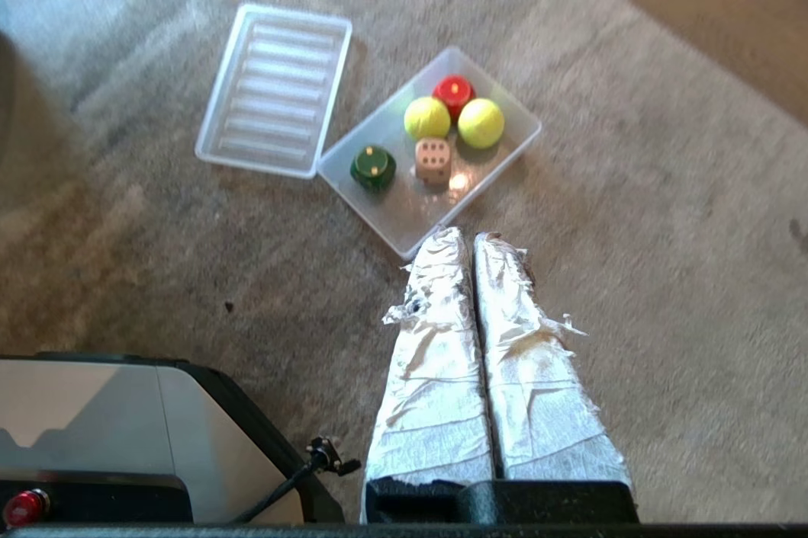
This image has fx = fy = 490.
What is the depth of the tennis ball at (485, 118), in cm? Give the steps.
True size ~ 6.5 cm
Edge pixels: (464, 140), (498, 106)
Apparent size = sqrt((498 - 464)**2 + (140 - 106)**2) = 48 px
Depth = focal length * true size / apparent size = 490 * 6.5 / 48 = 66.4 cm
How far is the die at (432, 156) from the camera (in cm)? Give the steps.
True size ~ 6.4 cm
Edge pixels: (432, 138), (432, 184)
Apparent size = 184 - 138 = 46 px
Depth = focal length * true size / apparent size = 490 * 6.4 / 46 = 68.2 cm
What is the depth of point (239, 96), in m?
0.743
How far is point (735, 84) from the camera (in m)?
0.758
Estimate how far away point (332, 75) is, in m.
0.751
